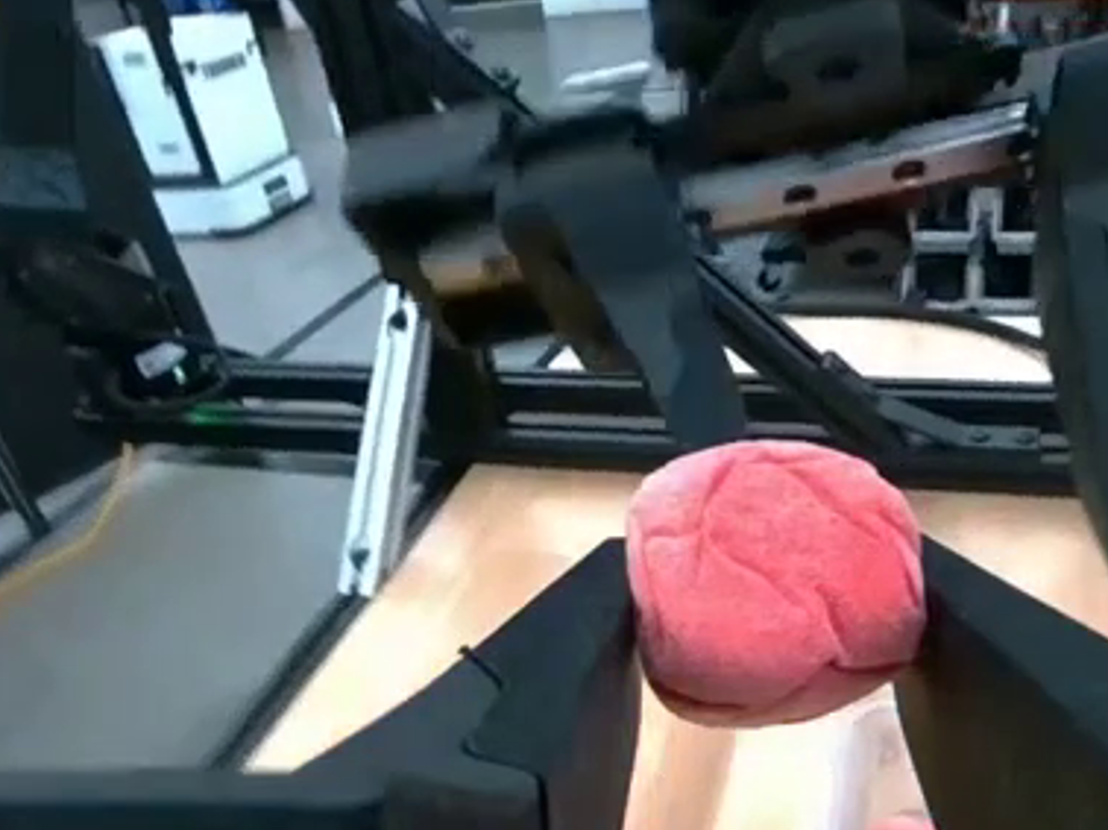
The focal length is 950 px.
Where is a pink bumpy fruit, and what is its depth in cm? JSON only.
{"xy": [775, 585], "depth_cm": 8.6}
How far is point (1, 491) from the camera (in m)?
2.046
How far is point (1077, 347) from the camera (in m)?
0.141
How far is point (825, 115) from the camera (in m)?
0.169
